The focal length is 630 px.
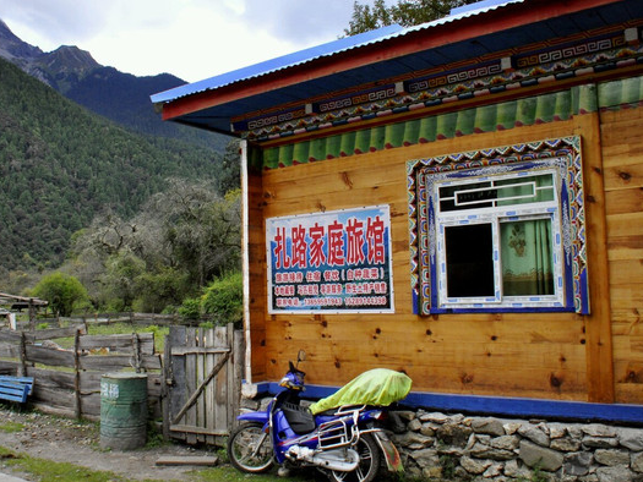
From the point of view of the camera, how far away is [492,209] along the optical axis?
6.19 meters

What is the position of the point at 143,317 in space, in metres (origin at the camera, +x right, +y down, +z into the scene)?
(-9.48, 4.09, 33.06)

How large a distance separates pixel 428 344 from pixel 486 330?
24.7 inches

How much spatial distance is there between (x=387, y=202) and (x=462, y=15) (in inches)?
80.6

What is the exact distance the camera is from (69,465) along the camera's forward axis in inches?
293

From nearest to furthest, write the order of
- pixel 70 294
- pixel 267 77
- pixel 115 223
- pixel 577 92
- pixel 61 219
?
pixel 577 92 → pixel 267 77 → pixel 70 294 → pixel 115 223 → pixel 61 219

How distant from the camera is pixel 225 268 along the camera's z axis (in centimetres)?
3906

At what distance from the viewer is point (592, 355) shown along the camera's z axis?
18.3 feet

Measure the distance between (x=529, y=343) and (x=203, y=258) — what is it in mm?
34502

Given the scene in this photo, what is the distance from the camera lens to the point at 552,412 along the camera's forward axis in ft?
18.6

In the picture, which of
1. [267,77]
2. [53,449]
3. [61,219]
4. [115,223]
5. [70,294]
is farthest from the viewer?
[61,219]

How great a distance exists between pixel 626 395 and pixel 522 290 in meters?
1.24

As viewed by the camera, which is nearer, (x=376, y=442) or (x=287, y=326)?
(x=376, y=442)

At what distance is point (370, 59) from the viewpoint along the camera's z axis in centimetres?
618

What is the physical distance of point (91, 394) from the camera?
10.1 metres

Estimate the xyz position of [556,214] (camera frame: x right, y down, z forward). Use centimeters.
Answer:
(214, -24, 587)

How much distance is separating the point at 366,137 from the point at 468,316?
7.43 ft

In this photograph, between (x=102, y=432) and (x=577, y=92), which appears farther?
(x=102, y=432)

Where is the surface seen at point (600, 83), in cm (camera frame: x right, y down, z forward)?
(248, -140, 577)

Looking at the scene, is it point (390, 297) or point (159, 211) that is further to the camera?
point (159, 211)

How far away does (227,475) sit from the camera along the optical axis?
7.01m

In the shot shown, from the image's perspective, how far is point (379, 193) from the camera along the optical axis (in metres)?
6.90

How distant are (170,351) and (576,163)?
18.2ft
